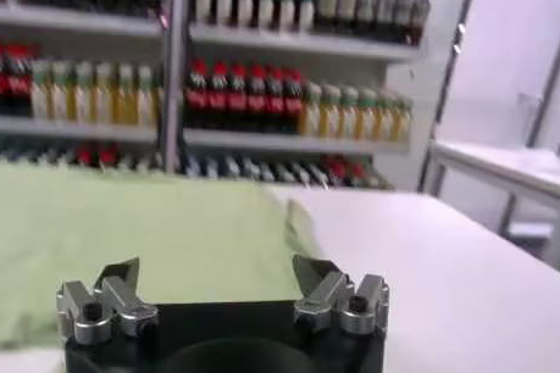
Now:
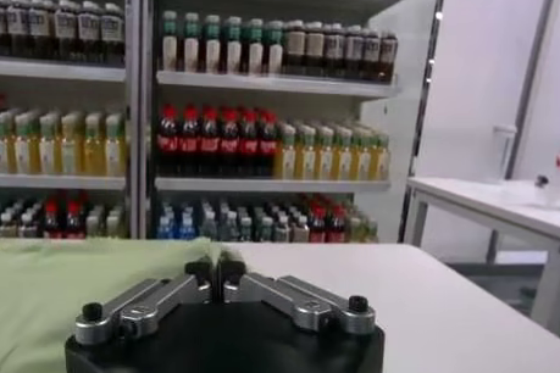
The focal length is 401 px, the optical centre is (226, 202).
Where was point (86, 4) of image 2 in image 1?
out of view
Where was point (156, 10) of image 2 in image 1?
out of view
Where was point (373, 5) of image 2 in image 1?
out of view
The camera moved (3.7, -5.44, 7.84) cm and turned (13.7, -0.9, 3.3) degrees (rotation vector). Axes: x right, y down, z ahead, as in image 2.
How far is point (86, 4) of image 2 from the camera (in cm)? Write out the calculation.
Same point in image 1: out of view, so can't triangulate
Depth ~ 133.0 cm
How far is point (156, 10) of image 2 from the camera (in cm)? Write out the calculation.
Same point in image 1: out of view, so can't triangulate
Depth ~ 126.6 cm
